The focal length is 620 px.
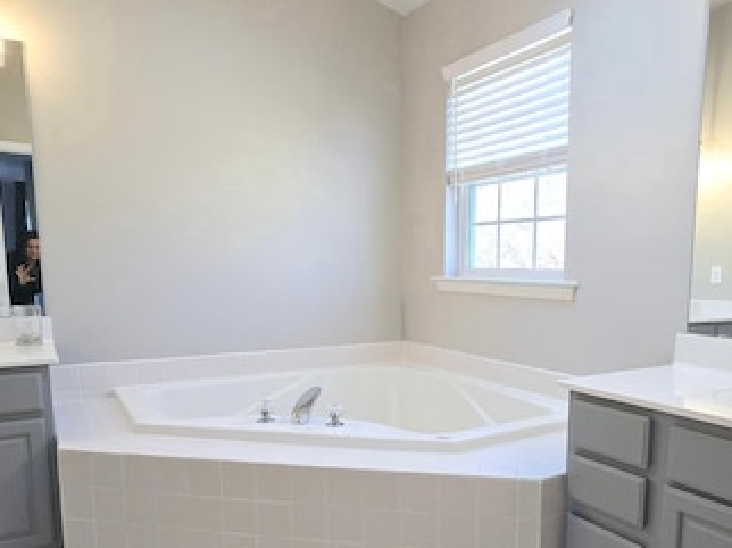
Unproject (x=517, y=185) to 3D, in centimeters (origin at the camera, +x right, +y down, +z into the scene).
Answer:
(70, -39, 279)

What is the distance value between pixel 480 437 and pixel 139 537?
3.79ft

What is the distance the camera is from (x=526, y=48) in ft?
8.64

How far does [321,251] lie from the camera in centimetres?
331

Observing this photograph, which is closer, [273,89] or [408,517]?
[408,517]

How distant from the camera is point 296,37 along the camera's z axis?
3.25m

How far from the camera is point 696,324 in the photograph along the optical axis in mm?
1876

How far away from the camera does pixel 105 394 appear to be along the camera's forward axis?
282cm

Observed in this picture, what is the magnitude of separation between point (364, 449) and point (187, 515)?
0.60 m

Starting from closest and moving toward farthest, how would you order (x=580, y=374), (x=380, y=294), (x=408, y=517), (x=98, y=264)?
1. (x=408, y=517)
2. (x=580, y=374)
3. (x=98, y=264)
4. (x=380, y=294)

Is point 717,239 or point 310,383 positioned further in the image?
point 310,383

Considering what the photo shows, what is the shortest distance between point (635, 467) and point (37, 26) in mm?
2782

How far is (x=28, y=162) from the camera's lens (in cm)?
275

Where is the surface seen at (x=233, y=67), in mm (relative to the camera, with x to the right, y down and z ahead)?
(-585, -931, 3111)

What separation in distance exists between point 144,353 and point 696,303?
2.34 m

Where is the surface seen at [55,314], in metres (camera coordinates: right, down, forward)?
(-1.28, 0.20, 2.79)

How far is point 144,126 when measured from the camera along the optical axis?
2.93 m

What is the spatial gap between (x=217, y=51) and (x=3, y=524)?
213 centimetres

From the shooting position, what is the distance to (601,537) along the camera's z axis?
152 centimetres

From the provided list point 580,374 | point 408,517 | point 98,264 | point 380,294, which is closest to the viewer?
point 408,517

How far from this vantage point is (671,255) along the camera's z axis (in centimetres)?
197

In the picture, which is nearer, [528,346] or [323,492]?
[323,492]

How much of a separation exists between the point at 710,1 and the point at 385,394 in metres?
2.20
